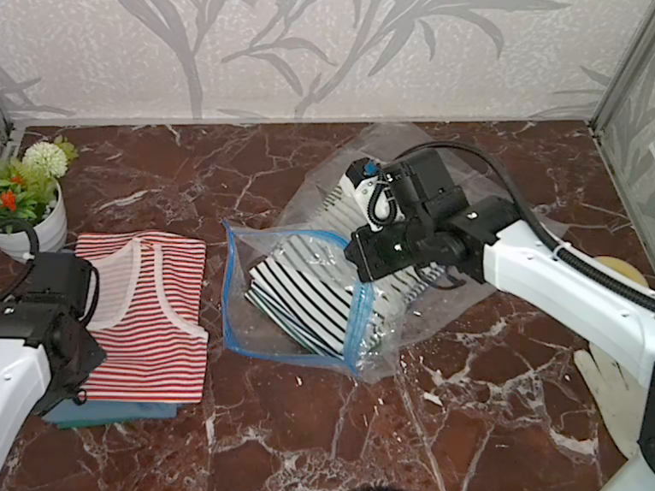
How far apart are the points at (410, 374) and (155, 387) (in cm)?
36.5
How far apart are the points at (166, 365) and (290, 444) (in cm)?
20.1
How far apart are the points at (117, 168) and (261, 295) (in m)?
0.39
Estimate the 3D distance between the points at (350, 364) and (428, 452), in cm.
18.1
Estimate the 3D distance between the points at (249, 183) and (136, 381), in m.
0.42
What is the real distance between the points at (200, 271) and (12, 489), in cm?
38.9
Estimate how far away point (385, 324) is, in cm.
94.7
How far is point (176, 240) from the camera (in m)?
1.03
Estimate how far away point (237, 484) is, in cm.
81.8
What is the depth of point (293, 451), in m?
0.85
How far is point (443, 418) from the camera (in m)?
0.87
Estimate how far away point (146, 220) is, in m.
1.09
